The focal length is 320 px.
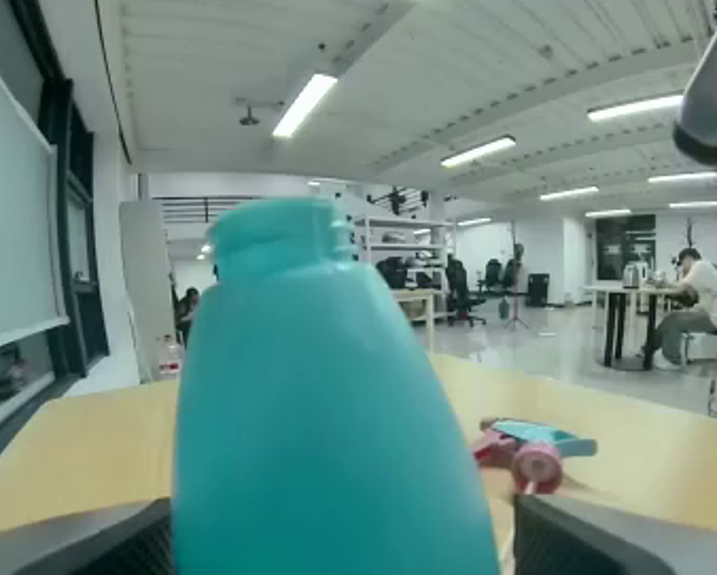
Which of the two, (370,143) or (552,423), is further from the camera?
(370,143)

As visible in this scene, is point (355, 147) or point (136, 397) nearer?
point (136, 397)

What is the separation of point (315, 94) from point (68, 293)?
8.438ft

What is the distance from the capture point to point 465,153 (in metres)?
3.978

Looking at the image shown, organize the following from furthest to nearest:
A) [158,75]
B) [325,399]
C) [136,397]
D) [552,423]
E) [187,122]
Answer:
[187,122] > [158,75] > [136,397] > [552,423] > [325,399]

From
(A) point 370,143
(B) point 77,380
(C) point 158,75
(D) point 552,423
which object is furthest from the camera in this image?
(A) point 370,143

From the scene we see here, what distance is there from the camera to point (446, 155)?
445.4cm

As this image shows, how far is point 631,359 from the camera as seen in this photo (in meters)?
2.619

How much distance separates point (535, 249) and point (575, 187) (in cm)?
137.9

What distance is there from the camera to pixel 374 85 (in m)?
3.054

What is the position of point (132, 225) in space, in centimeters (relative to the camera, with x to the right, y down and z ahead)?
(-220.7, -67.9, 281.2)

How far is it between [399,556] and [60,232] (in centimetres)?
285.9

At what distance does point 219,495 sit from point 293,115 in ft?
11.716

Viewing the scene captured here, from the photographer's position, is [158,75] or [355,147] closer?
[158,75]

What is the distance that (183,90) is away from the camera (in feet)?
9.163

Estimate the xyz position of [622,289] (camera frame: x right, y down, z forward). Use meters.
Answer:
(2.232, -0.063, 2.309)

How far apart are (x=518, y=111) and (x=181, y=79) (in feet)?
11.052

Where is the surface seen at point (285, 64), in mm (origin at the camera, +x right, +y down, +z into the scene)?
(-648, -2071, 2711)

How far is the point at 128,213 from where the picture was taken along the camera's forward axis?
2798 millimetres

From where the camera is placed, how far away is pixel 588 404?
300 millimetres

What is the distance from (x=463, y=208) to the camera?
17.236 ft

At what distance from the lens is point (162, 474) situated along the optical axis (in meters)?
0.190

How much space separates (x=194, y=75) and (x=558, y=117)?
12.628ft
